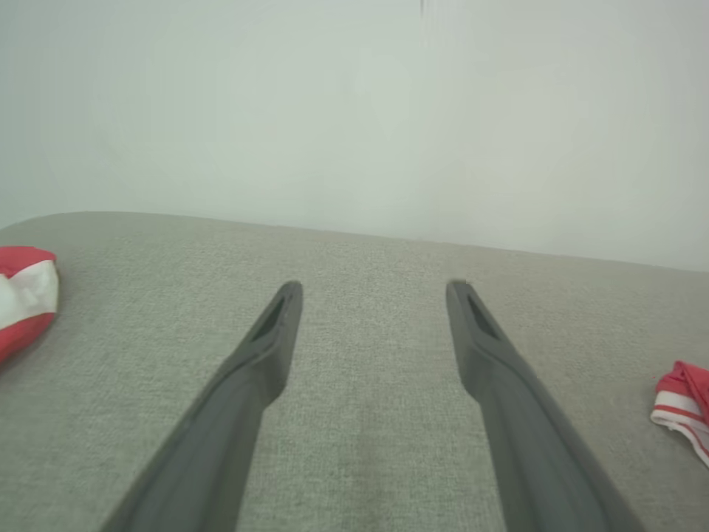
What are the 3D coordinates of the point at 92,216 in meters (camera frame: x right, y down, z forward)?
(-0.287, -0.055, 0.401)

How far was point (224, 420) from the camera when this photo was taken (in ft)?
0.221

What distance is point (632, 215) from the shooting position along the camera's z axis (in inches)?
21.99

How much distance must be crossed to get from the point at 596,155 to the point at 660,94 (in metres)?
0.111

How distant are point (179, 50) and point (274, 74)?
119 mm

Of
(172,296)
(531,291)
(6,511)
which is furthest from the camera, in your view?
(531,291)

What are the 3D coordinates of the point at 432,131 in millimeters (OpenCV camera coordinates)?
(109, -187, 501)

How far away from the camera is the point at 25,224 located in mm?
379

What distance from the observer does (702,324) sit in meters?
0.299

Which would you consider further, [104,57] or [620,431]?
[104,57]

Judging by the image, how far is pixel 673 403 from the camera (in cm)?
19.7

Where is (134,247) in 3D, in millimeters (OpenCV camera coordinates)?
(-192, -16, 319)

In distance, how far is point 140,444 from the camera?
0.163m

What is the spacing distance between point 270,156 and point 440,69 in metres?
0.255

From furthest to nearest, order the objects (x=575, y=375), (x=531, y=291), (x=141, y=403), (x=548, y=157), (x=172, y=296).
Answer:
(x=548, y=157), (x=531, y=291), (x=172, y=296), (x=575, y=375), (x=141, y=403)

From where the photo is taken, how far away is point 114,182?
0.533 m

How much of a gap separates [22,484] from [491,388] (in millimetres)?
194

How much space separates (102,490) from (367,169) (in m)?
0.463

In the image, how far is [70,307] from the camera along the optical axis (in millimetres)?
240

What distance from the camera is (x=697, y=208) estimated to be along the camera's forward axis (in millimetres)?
551

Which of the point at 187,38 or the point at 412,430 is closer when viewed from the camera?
the point at 412,430

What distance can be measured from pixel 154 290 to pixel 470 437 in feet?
0.762

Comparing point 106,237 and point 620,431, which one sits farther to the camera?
point 106,237
